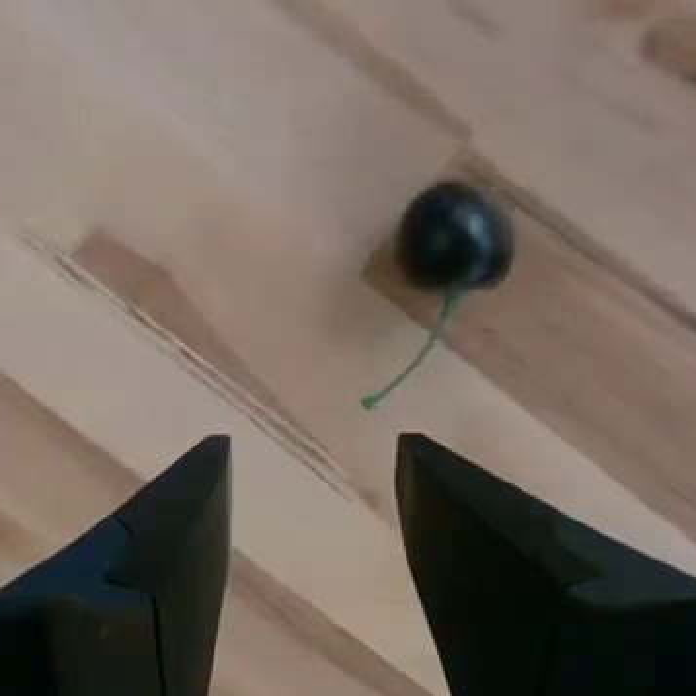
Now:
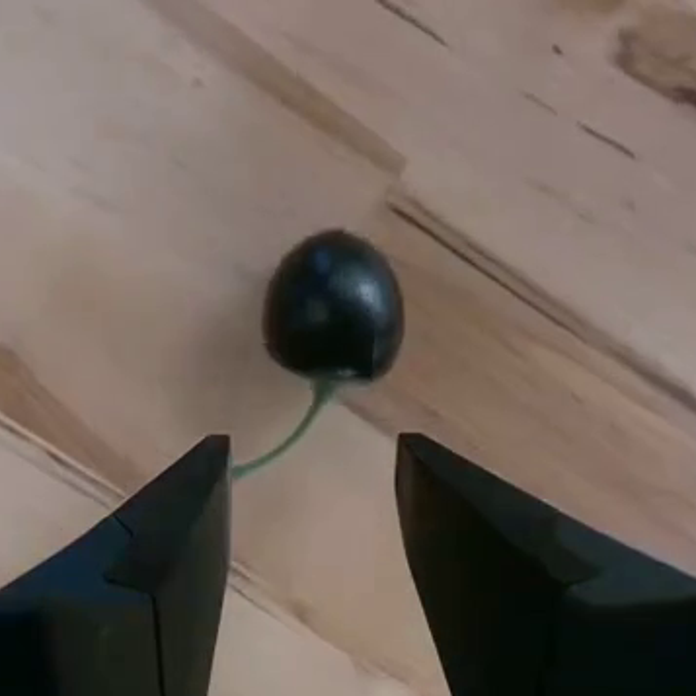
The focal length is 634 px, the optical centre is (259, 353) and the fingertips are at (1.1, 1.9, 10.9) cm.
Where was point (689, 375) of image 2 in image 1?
out of view
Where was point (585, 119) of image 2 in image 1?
[616, 99]
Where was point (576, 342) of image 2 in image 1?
[608, 276]
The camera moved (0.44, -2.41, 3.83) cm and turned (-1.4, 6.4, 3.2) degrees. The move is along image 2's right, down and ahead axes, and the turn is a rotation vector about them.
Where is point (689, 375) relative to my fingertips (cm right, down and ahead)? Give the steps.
Match in image 1: out of view, so can't triangulate
Depth ≈ 12.1 cm
Right of the camera = (x − centre x) × depth / focal length = (689 − 259) × 12.1 / 634 = 8.2 cm
Down from the camera = (y − centre y) × depth / focal length = (375 − 353) × 12.1 / 634 = 0.4 cm
From the fingertips = (right, down, depth) − fingertips = (8.2, 0.4, 12.1) − (1.1, 1.9, 10.9) = (7.1, -1.5, 1.2) cm
If I closed now, would that point be between the fingertips? no
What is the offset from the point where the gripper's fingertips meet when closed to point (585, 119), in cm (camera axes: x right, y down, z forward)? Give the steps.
Match in image 1: (616, 99)
Lens distortion: small
Corrected for the turn = (616, 99) rotated by (1.4, -6.4, -3.2) degrees = (517, 78)
Disparity in x = 517 − 585 = -68 px
Pixels from centre = 517 − 259 = 258 px
Depth = (focal length × move right − pixels from centre × move ahead) / disparity = (634 × 0.44 − 258 × 3.83) / (-68) = (278.96 − 988.14) / (-68) = -709.18 / (-68) = 10.4 cm
Right of the camera = (x − centre x) × depth / focal length = (585 − 259) × 10.4 / 634 = 5.3 cm
Down from the camera = (y − centre y) × depth / focal length = (119 − 353) × 10.4 / 634 = -3.8 cm
From the fingertips = (right, down, depth) − fingertips = (5.3, -3.8, 10.4) − (1.1, 1.9, 10.9) = (4.2, -5.7, -0.5) cm
If I closed now, would that point be between the fingertips? no
